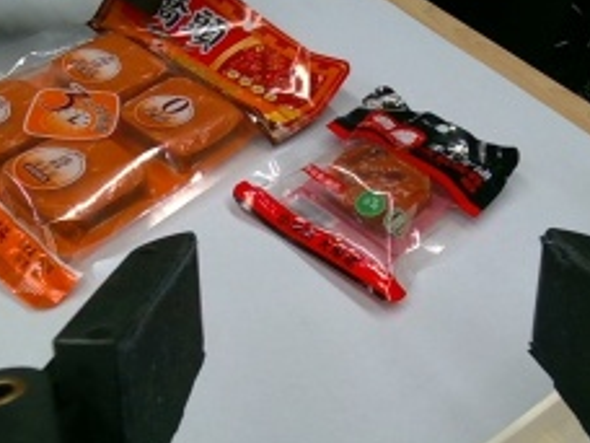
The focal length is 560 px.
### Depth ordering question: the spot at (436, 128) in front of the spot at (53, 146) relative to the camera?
no

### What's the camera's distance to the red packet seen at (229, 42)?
around 0.423 metres

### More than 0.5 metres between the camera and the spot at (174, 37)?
no

